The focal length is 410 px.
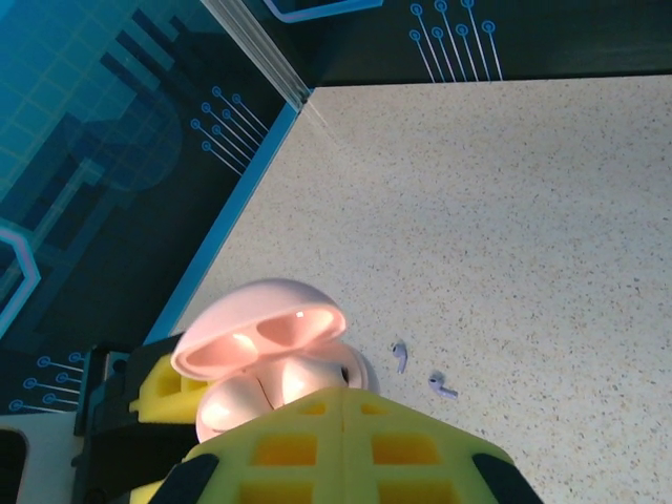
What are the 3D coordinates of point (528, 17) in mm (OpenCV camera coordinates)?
(228, -286, 486)

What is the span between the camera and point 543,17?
18.81 inches

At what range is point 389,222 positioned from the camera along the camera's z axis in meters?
0.576

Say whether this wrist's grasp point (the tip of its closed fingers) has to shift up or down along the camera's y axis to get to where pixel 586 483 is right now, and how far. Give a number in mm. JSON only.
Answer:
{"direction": "down", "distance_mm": 157}

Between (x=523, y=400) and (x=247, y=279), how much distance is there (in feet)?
1.453

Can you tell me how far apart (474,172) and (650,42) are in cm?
22.5

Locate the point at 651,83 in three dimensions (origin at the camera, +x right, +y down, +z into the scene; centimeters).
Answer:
(36.2, -19.9, 46.8)

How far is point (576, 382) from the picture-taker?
0.378m

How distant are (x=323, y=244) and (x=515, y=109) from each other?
1.061 ft

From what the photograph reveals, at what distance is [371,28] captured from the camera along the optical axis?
62.4cm

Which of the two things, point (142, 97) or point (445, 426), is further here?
point (142, 97)

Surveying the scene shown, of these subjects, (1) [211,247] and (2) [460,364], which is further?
(1) [211,247]

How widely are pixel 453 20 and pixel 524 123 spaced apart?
16.6 cm

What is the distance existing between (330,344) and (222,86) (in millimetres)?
760

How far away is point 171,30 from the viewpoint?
2.196 feet

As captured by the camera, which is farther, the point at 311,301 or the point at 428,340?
the point at 428,340

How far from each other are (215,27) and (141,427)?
76.4cm

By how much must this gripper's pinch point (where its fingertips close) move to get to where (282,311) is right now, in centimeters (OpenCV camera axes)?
(-1.5, -2.1, 0.7)

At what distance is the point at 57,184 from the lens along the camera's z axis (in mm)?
606

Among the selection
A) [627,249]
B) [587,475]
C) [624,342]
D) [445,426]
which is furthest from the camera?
[627,249]

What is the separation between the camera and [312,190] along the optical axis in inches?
27.10

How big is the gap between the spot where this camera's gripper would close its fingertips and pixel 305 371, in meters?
0.013

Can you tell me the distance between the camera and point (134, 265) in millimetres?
720

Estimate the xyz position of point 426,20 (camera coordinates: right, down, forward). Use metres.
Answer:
(0.123, -0.324, 0.561)

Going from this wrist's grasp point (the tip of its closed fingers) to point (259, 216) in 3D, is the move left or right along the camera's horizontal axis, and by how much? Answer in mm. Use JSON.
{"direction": "left", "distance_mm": 139}

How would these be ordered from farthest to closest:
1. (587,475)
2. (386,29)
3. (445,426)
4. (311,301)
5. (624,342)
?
(386,29)
(624,342)
(587,475)
(311,301)
(445,426)

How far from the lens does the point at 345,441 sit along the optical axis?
0.219 ft
